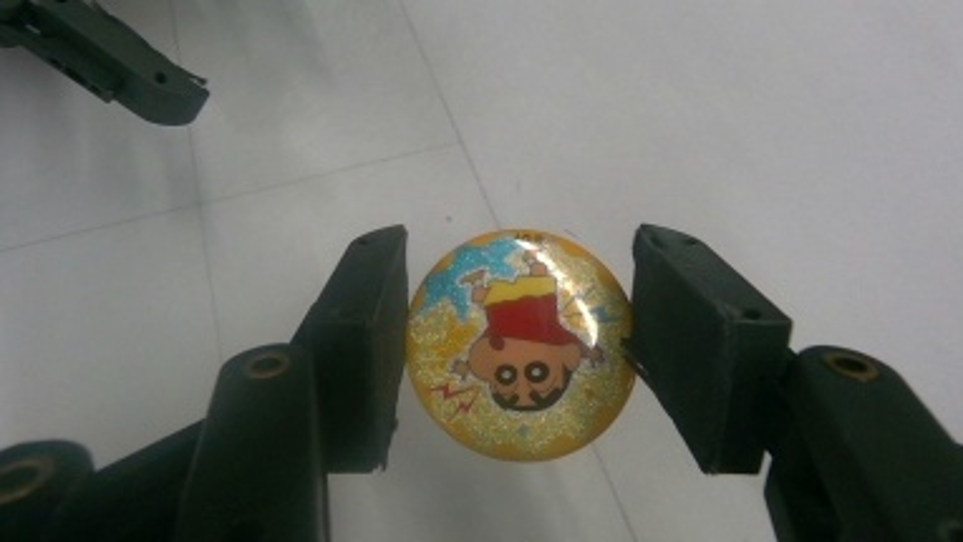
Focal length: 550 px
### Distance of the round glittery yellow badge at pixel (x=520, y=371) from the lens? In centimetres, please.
8.2cm from the camera.

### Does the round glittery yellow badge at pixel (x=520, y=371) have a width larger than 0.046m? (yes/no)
No

